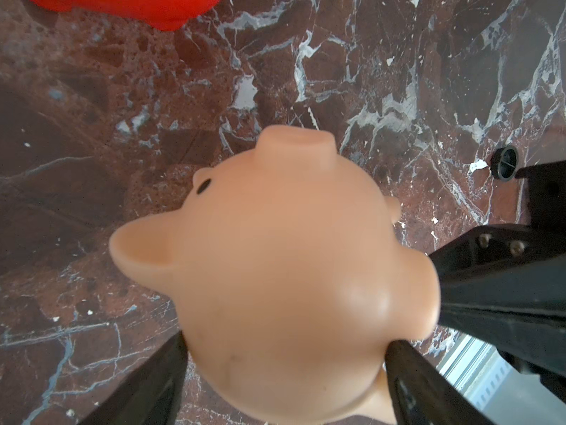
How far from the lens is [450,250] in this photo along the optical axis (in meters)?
0.13

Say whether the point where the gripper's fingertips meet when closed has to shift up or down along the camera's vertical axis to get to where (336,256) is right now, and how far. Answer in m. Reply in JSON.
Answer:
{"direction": "up", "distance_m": 0.037}

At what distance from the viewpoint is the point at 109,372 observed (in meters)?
0.15

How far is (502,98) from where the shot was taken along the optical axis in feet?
0.78

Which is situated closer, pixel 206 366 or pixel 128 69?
pixel 206 366

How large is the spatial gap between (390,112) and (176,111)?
15.9 cm

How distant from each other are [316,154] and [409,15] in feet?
0.61

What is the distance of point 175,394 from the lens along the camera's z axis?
8.6 centimetres

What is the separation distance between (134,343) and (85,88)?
0.14 m

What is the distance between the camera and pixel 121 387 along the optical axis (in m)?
0.07

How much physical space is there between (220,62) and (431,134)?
185 millimetres

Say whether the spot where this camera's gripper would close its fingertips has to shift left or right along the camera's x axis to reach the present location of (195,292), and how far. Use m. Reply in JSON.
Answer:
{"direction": "left", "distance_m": 0.029}

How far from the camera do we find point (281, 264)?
0.235ft

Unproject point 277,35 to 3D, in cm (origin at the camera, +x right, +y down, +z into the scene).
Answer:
(-0.4, -10.5, 15.1)

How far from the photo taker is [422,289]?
0.08 m

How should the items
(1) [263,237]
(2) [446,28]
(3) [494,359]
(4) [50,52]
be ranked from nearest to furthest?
(1) [263,237]
(4) [50,52]
(2) [446,28]
(3) [494,359]

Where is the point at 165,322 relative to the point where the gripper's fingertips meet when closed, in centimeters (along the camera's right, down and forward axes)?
(-7.7, 1.7, 6.0)

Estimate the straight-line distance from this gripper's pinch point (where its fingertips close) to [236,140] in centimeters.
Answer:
11.4

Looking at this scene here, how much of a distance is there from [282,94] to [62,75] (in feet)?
0.38

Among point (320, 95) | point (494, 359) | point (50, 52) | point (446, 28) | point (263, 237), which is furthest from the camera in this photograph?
point (494, 359)

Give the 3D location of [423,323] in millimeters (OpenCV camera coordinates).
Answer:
(48, 36, 81)

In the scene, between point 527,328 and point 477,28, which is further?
point 477,28

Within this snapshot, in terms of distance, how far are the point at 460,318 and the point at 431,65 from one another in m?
0.20

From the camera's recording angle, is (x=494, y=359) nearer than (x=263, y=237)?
No

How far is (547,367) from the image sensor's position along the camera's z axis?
0.275ft

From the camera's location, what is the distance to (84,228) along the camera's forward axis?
0.431 feet

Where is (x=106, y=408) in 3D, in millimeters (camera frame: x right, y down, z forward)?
(-46, 48, 62)
